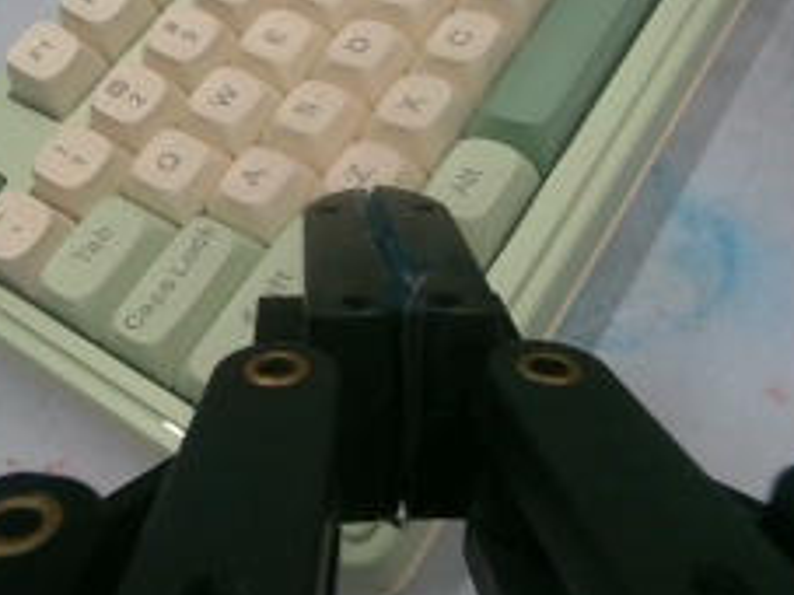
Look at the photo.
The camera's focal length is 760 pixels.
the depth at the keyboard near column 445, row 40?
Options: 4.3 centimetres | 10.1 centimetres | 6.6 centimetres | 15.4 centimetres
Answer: 15.4 centimetres
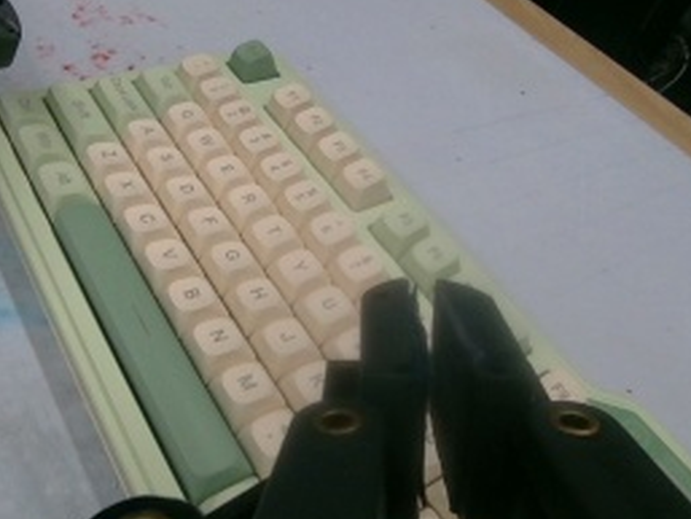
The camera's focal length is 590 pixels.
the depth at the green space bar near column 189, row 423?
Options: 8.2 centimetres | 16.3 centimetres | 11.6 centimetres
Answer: 16.3 centimetres
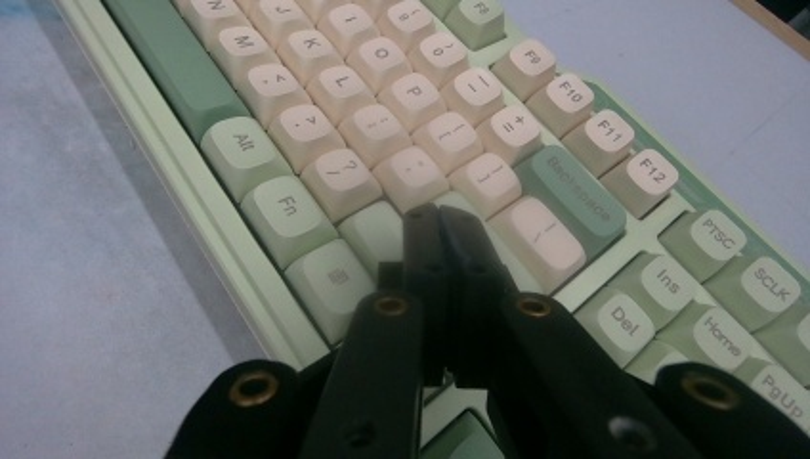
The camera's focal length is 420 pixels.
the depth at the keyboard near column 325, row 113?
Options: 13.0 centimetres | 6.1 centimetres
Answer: 13.0 centimetres
